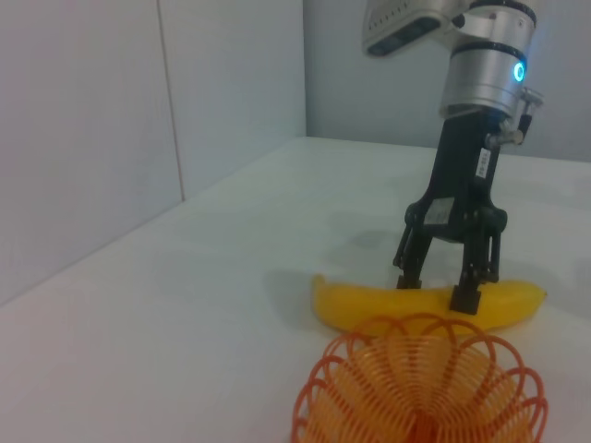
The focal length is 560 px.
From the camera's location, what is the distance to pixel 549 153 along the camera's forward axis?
2.847ft

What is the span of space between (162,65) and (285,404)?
1.369 ft

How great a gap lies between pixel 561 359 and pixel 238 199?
16.52 inches

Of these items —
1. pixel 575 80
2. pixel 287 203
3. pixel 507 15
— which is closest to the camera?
pixel 507 15

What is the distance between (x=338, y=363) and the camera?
34.2 centimetres

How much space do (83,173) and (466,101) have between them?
0.361 meters

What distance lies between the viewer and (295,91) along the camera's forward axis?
93.5 cm

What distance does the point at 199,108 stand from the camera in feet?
2.308

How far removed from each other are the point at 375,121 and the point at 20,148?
1.989 ft

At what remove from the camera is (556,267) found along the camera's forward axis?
530 millimetres

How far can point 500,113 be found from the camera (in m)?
0.415

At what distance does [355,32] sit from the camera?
90.6cm

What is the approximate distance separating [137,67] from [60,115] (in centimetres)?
11.2

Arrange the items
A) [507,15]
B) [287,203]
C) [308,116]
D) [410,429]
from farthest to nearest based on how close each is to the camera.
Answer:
[308,116], [287,203], [507,15], [410,429]

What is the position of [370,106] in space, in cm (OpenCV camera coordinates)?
(13.6, -19.7, 94.3)

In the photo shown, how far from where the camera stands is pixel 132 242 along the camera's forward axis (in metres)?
0.604

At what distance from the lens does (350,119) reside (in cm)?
96.6

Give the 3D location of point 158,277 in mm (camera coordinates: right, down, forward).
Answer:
(-123, 50, 531)

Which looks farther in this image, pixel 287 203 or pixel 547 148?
pixel 547 148

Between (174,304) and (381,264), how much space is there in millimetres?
199

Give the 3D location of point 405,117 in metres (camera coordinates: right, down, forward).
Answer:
(0.192, -0.175, 0.927)

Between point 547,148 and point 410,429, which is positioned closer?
point 410,429

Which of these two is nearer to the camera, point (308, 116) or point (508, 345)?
point (508, 345)
